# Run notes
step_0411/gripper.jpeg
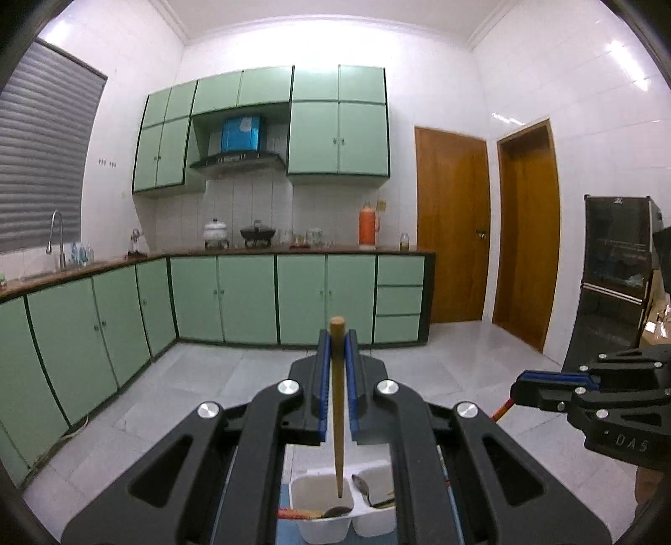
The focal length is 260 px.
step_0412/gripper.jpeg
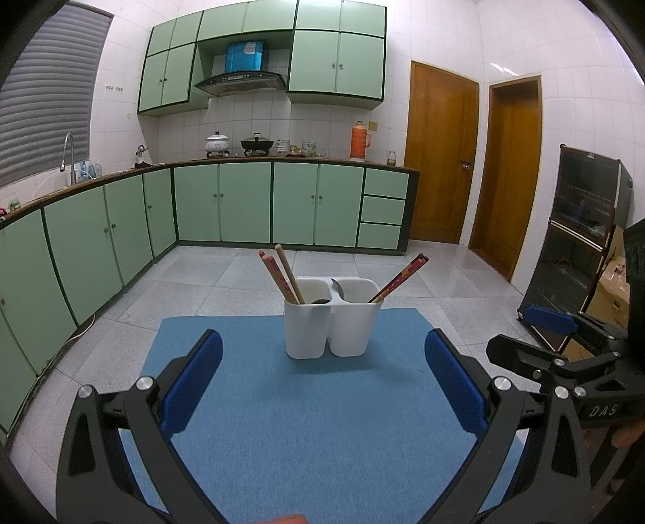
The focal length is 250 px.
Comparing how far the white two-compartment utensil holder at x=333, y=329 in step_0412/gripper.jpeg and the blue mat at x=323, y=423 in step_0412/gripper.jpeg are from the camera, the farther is the white two-compartment utensil holder.
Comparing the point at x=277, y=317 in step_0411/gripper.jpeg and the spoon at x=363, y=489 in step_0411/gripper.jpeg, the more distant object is the point at x=277, y=317 in step_0411/gripper.jpeg.
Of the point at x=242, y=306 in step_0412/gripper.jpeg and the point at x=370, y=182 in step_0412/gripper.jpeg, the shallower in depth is the point at x=242, y=306 in step_0412/gripper.jpeg.
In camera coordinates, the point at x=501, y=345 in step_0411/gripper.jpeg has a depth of 190 cm.
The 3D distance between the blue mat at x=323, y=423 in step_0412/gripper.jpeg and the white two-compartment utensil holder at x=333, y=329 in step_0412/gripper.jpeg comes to 15 cm.
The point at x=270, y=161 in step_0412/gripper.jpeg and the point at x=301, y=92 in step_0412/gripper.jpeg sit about 66 cm from each other.
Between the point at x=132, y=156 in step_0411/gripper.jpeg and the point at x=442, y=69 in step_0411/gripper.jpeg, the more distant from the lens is the point at x=442, y=69 in step_0411/gripper.jpeg.
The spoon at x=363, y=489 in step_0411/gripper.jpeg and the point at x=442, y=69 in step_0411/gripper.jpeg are 347 cm apart.
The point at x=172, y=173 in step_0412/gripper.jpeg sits 179 cm from the camera.
